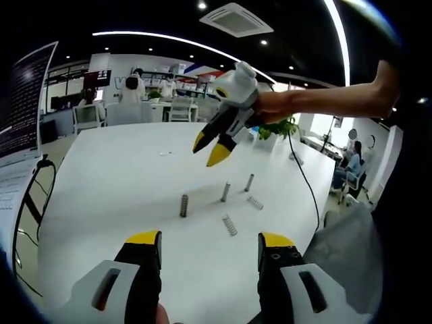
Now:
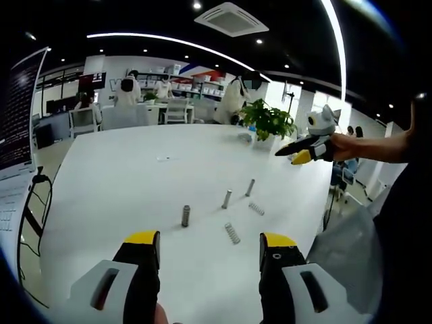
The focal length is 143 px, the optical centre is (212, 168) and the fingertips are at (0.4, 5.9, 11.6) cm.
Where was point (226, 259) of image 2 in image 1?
[224, 252]
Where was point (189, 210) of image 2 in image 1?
[187, 200]
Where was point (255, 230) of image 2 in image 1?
[253, 224]
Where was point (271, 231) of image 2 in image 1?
[269, 231]
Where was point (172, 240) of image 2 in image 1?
[171, 230]
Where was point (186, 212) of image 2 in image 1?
[184, 202]
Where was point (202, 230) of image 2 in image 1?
[201, 222]
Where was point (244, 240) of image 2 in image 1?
[241, 232]
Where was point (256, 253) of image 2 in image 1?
[254, 249]
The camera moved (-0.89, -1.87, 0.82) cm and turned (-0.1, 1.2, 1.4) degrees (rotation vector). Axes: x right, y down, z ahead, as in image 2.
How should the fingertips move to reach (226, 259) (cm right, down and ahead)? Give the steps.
In image 1: (224, 252)
Lens distortion: too large to triangulate
Estimated depth ≈ 23.6 cm
Right of the camera ≈ 2.7 cm
Down from the camera ≈ 17.8 cm
From the fingertips = (right, down, depth) - fingertips = (2.7, 17.8, 23.6) - (0.4, 5.9, 11.6) = (2.3, 11.9, 12.0) cm
Between the fingers? no
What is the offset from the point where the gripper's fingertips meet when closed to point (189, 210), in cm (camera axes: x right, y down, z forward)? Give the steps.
In image 1: (187, 200)
Lens distortion: small
With the camera's turn undone = (187, 200) rotated by (0.1, -1.2, -1.4) degrees = (185, 201)
Parallax in y = 201 - 210 = -9 px, too small to triangulate
Estimated depth ≈ 27.3 cm
Right of the camera ≈ -4.7 cm
Down from the camera ≈ 8.5 cm
From the fingertips = (right, down, depth) - fingertips = (-4.7, 8.5, 27.3) - (0.4, 5.9, 11.6) = (-5.1, 2.6, 15.7) cm
Between the fingers? no
